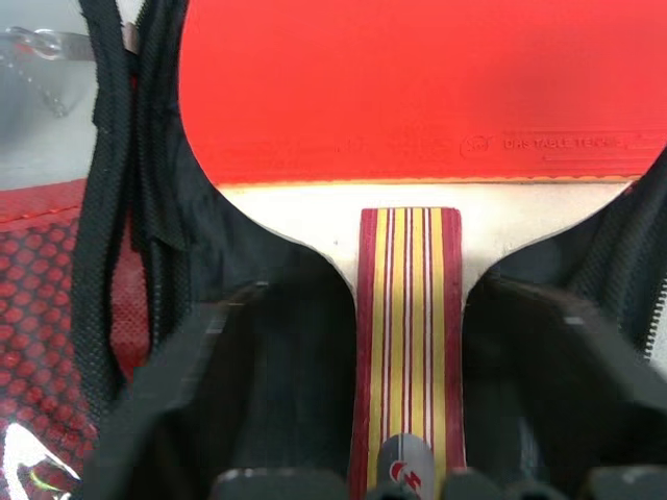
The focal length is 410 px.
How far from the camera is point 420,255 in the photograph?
0.340 feet

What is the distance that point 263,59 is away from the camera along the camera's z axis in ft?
0.42

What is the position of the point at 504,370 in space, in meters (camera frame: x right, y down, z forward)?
(0.040, 0.027, 0.092)

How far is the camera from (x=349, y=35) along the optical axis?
0.12 meters

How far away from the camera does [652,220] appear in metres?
0.12

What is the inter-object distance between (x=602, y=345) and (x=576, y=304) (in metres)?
0.01

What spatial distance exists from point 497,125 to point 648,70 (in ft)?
0.14

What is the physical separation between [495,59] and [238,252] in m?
0.09

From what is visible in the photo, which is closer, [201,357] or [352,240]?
[201,357]

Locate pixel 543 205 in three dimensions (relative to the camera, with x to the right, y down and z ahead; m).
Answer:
(0.057, -0.012, 0.108)

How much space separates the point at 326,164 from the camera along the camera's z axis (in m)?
0.12

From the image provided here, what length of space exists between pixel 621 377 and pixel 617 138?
76 mm

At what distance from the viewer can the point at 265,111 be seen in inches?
4.86

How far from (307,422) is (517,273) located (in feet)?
0.23

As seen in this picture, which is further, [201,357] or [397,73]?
[397,73]

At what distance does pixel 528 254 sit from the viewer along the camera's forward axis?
111mm

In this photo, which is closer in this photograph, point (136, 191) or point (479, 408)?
point (479, 408)

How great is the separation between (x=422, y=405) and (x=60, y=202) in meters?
0.12

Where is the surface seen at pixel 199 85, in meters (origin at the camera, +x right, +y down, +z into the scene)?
(-0.040, -0.052, 0.128)

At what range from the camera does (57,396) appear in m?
0.11

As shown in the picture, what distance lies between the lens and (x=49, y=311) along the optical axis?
0.391 ft
